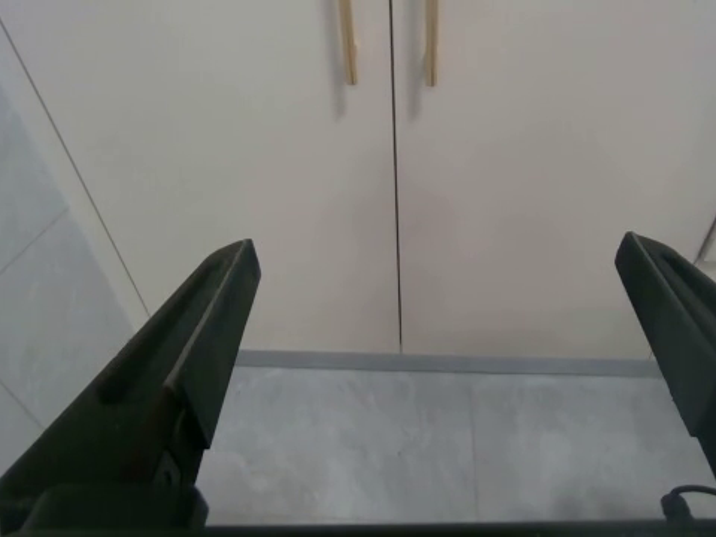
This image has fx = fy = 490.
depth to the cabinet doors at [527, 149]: 53.8 centimeters
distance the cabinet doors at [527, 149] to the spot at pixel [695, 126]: 18.0 centimeters
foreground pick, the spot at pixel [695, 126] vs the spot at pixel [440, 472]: the spot at pixel [695, 126]
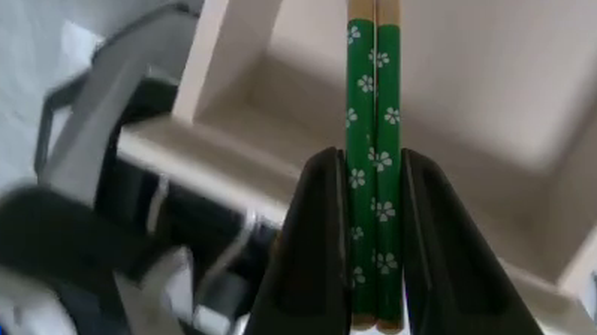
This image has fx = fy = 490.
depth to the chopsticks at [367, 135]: 14.1 centimeters
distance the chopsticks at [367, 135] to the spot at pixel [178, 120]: 28.8 centimeters
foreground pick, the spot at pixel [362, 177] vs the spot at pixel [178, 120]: the spot at pixel [362, 177]
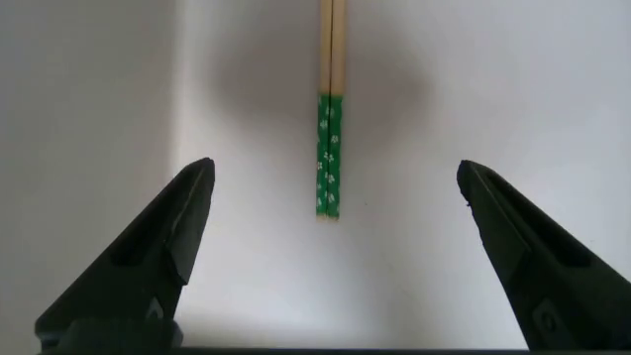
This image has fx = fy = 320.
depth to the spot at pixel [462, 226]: 20.5 centimeters
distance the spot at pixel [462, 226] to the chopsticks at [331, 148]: 9.6 centimeters
